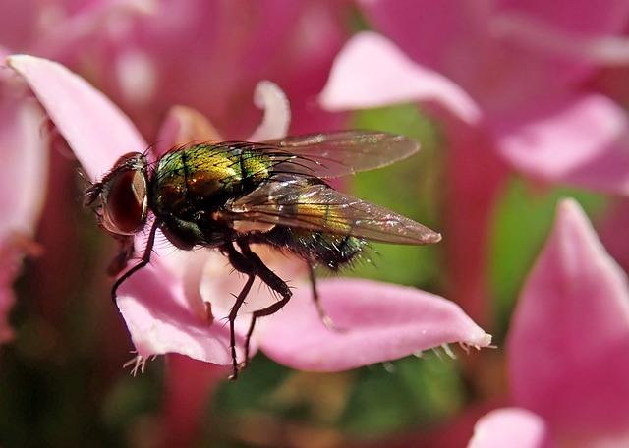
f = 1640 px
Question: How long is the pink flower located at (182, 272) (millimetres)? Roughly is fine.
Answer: 15

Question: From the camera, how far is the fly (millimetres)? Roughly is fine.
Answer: 45

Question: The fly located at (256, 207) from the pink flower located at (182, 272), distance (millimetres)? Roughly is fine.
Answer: 3

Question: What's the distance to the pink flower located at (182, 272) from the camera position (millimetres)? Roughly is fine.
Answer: 47

